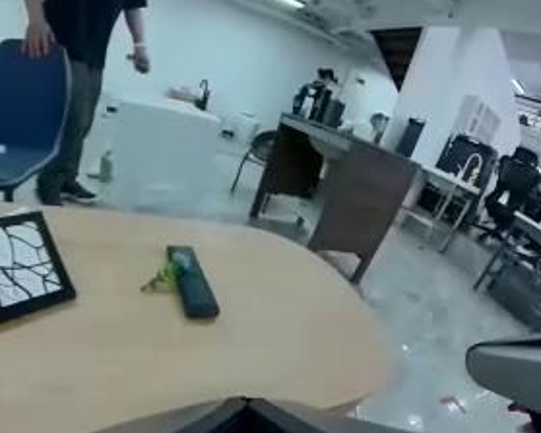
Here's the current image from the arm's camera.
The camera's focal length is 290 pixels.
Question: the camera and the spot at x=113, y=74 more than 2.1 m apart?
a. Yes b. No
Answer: a

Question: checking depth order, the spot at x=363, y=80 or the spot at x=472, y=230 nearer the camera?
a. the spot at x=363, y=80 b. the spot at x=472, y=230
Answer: b

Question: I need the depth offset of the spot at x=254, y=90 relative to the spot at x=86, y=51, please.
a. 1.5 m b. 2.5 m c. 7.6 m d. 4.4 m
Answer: d

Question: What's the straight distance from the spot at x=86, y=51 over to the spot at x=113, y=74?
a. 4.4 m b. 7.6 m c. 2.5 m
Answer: a

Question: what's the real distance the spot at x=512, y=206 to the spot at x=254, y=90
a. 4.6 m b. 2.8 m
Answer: a

